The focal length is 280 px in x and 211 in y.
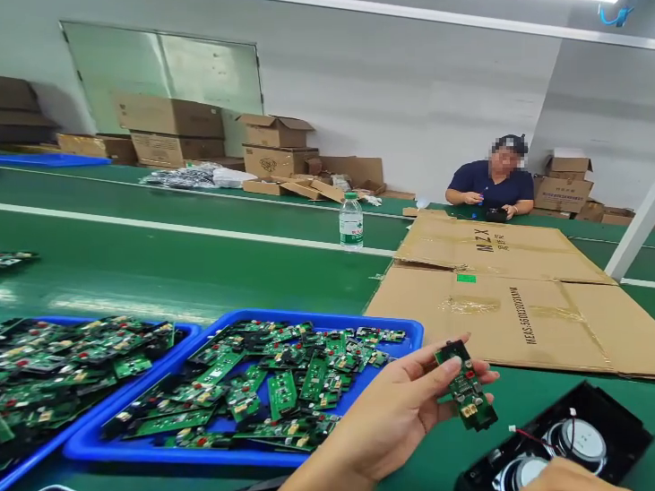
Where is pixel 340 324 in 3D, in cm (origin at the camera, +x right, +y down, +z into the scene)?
(2.7, 18.9, 58.1)

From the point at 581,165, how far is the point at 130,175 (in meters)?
3.700

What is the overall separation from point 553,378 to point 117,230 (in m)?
1.250

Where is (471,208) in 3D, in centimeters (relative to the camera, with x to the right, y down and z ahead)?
(67.0, -23.8, 128.7)

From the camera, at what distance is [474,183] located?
1.387 metres

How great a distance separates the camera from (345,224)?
88.4 centimetres

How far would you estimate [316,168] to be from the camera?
12.301ft

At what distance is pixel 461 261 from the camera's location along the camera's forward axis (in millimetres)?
771

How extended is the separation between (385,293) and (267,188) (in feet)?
3.769

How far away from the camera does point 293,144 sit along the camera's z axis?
3.703 metres

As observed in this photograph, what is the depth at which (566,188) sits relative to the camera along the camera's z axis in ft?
8.147

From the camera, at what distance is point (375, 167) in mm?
3492

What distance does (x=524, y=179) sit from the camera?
136.8 cm

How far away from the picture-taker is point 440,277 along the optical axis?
0.709m

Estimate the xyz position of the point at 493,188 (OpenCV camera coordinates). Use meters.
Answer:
(0.846, -0.410, 1.355)

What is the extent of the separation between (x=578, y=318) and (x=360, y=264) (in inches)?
25.49
